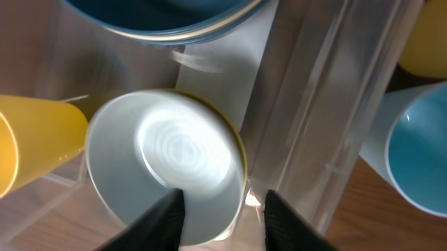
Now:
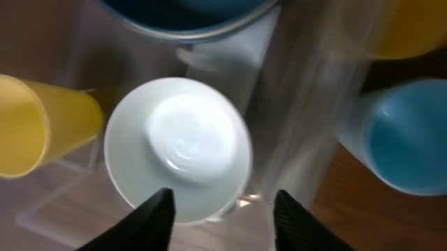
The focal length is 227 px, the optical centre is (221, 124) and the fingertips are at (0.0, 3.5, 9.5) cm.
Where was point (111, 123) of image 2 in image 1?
[90, 136]
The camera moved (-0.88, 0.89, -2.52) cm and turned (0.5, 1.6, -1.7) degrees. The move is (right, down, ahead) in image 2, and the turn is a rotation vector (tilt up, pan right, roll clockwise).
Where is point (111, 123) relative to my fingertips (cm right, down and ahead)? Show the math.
In image 1: (90, 136)
Lens distortion: small
Without the rotation = (90, 136) rotated by (-0.5, -1.6, 1.7) degrees = (81, 134)
Disparity in x = 81 - 111 = -30 px
Pixels from centre = 81 - 221 = -140 px
Depth = (focal length * move right - pixels from centre * move ahead) / disparity = (227 * (-0.88) - (-140) * (-2.52)) / (-30) = (-199.76 - 352.8) / (-30) = -552.56 / (-30) = 18.4 cm
Right of the camera = (x - centre x) * depth / focal length = (111 - 221) * 18.4 / 227 = -8.9 cm
Down from the camera = (y - centre y) * depth / focal length = (123 - 124) * 18.4 / 227 = -0.1 cm
From the fingertips = (right, down, depth) - fingertips = (-8.9, -0.1, 18.4) - (0.0, 3.5, 9.5) = (-8.9, -3.6, 8.9) cm
Between the fingers? no
